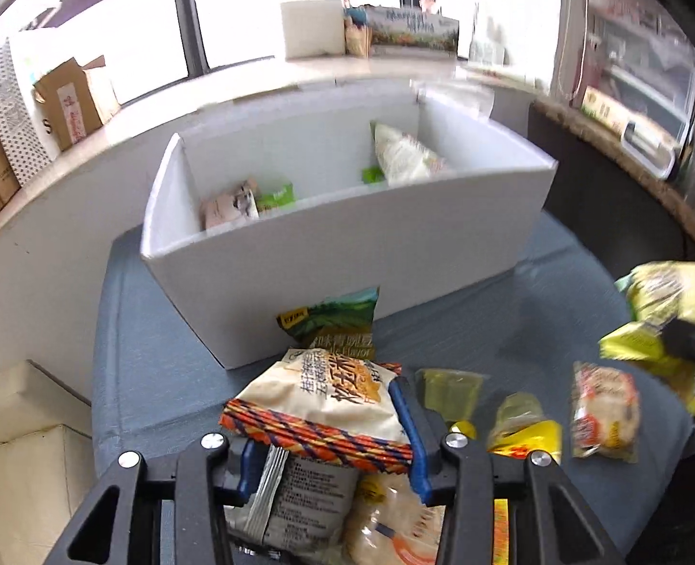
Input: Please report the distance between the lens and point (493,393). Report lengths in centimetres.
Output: 19.0 centimetres
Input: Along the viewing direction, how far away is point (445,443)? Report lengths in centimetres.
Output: 7.5 centimetres
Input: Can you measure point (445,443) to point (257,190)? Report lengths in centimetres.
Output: 31.2 centimetres
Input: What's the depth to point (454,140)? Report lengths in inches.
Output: 11.4 inches
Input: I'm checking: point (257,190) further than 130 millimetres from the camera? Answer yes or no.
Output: yes
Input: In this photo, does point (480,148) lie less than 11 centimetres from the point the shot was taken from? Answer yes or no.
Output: no
